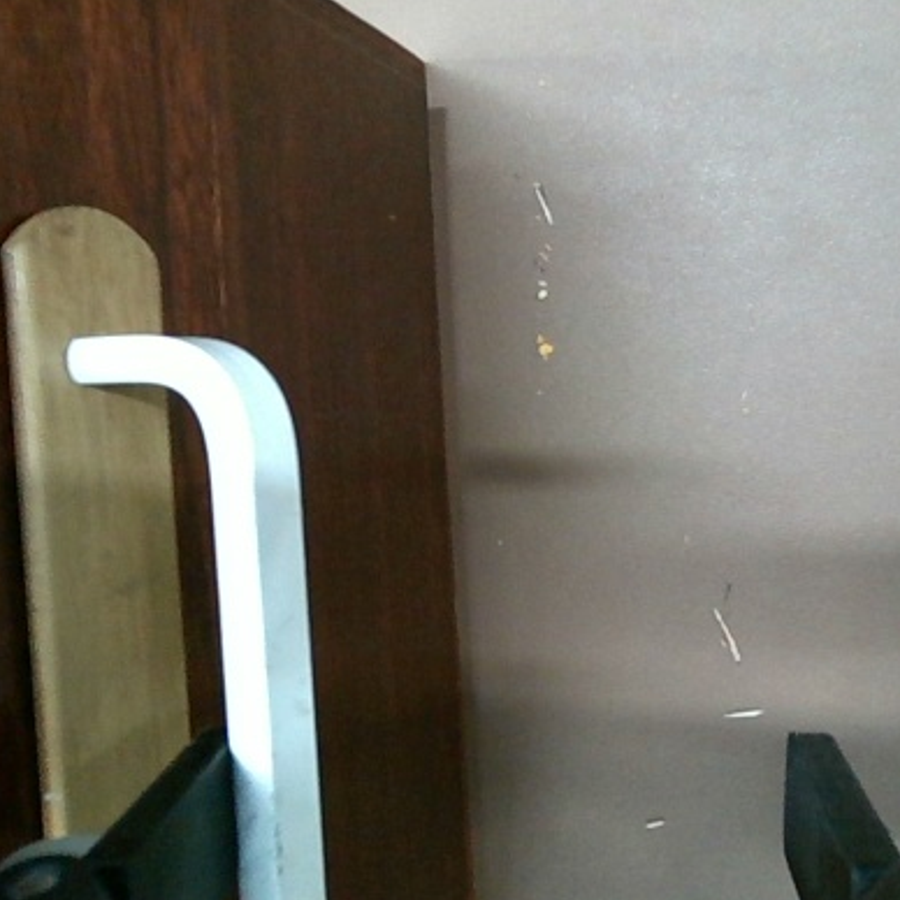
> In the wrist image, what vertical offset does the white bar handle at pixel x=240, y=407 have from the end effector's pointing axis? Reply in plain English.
According to the wrist camera, the white bar handle at pixel x=240, y=407 sits relative to the claw's center line at 66 millimetres up.
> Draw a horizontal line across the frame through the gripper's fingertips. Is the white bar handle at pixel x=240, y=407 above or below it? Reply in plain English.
In the frame, the white bar handle at pixel x=240, y=407 is above the gripper's fingertips.
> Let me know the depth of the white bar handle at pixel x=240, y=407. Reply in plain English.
The distance from the camera to the white bar handle at pixel x=240, y=407 comes out to 131 millimetres.
